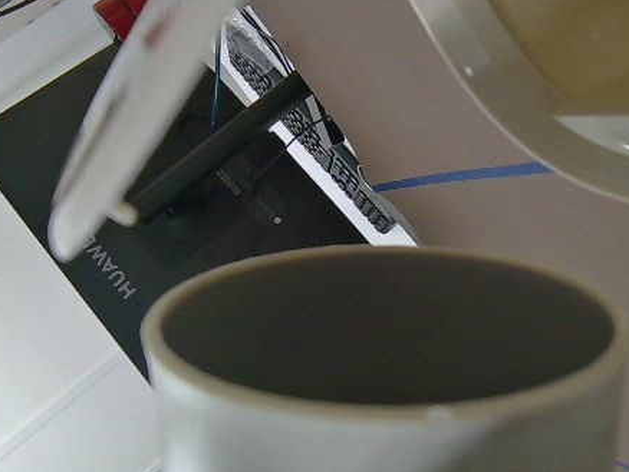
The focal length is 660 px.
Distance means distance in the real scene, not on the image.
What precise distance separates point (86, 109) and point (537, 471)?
88.8cm

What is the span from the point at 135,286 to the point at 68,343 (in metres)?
1.855

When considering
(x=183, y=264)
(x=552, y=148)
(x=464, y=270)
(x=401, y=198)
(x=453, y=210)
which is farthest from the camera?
(x=183, y=264)

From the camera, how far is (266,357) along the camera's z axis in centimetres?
15.1

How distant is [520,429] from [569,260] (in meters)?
0.462

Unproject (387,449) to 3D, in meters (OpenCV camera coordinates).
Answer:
(0.009, 0.027, 0.082)

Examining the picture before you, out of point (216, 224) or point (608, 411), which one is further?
point (216, 224)

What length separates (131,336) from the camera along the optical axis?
2.599ft

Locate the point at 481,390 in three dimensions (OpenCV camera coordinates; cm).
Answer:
(3.7, 3.4, 14.5)

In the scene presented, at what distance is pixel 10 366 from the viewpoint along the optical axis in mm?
2433

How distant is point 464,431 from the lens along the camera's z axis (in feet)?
0.271

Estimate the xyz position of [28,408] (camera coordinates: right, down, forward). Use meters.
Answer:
(-1.048, 0.631, 2.438)

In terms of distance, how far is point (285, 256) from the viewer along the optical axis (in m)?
0.150

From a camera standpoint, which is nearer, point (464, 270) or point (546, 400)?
point (546, 400)

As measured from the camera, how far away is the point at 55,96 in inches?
35.12

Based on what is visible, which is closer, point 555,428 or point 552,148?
point 555,428

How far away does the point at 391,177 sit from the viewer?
27.94 inches

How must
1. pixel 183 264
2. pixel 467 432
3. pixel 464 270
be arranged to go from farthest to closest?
pixel 183 264, pixel 464 270, pixel 467 432

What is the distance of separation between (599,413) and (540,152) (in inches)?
3.88

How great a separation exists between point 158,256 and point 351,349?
0.696 meters

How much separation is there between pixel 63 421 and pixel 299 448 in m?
2.633

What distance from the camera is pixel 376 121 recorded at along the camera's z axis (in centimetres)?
64.0

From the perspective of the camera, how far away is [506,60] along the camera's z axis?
183 mm
